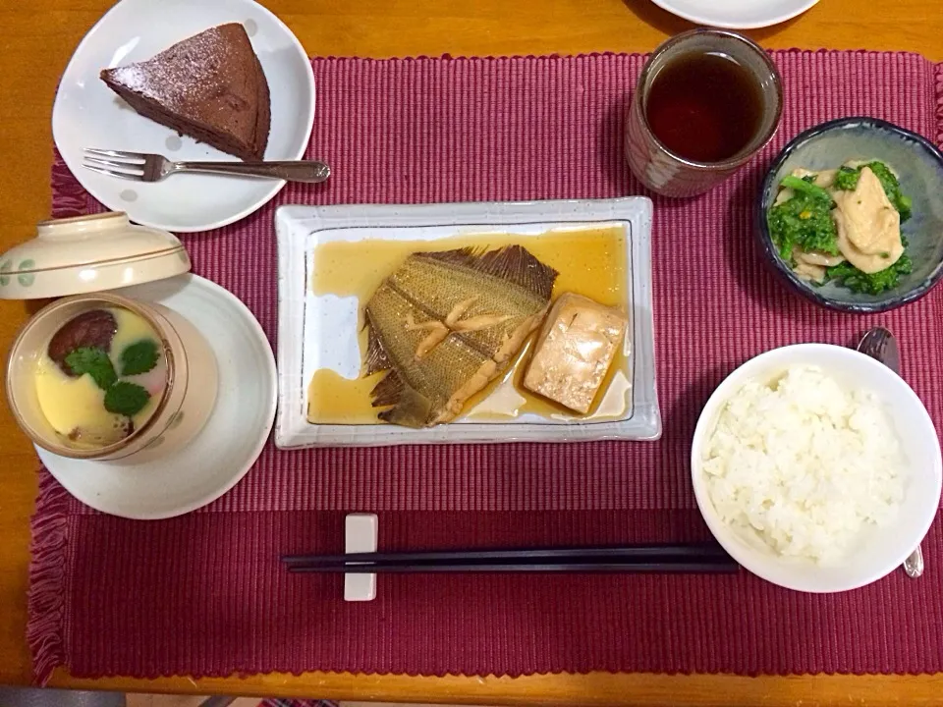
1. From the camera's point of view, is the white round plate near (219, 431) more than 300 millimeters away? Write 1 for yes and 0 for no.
1
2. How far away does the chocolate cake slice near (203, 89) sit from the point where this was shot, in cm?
Close to 43.0 centimeters.
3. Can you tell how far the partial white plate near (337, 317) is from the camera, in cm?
The partial white plate near (337, 317) sits about 44.2 centimeters away.
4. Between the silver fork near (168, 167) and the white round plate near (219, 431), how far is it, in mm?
roughly 141 millimeters
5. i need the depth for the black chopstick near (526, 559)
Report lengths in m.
Roughly 0.414 meters.
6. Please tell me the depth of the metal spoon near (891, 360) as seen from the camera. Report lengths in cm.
Roughly 42.2 centimeters.
